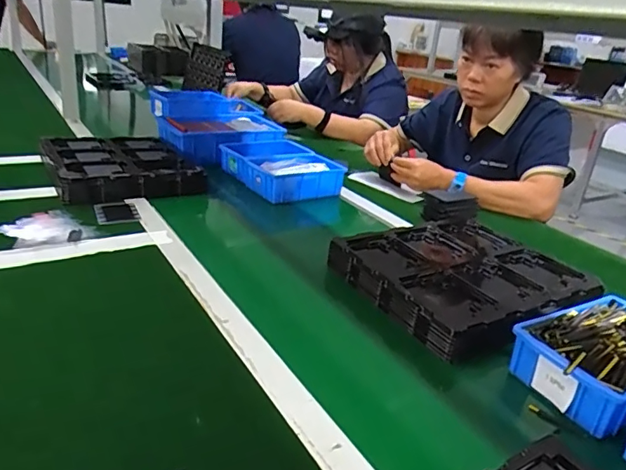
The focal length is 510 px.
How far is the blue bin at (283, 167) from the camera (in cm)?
113.7
